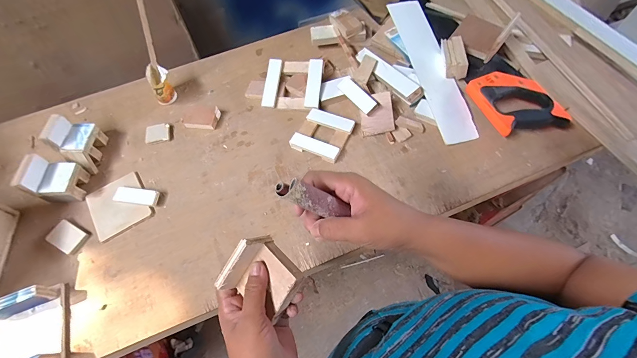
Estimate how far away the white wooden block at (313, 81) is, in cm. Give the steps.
Edge pixels: (316, 59), (311, 108)
Real size ≈ 9.9 cm
Size in pixels = sqrt((316 - 311)^2 + (108 - 59)^2) = 49 px
Focal length ≈ 310 px
Distance from the camera = focal length * real size / size in pixels = 310 * 9.9 / 49 = 62.6 cm
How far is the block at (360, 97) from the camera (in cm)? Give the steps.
Edge pixels: (341, 79), (373, 110)
Real size ≈ 8.3 cm
Size in pixels = sqrt((373 - 341)^2 + (110 - 79)^2) = 45 px
Distance from the camera = focal length * real size / size in pixels = 310 * 8.3 / 45 = 57.2 cm
